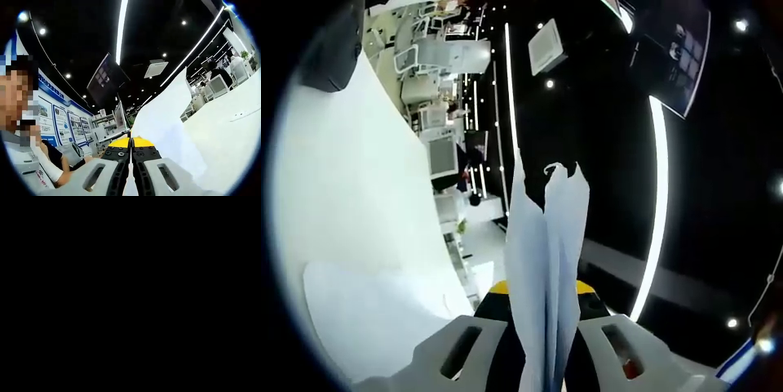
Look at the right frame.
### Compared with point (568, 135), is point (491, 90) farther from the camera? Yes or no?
yes

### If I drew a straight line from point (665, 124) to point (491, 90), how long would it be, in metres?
about 5.93 metres

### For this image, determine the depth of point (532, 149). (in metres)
about 3.84 metres

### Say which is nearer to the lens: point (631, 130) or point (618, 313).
point (631, 130)

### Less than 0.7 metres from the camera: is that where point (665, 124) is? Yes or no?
no

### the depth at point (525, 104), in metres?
about 3.64 metres

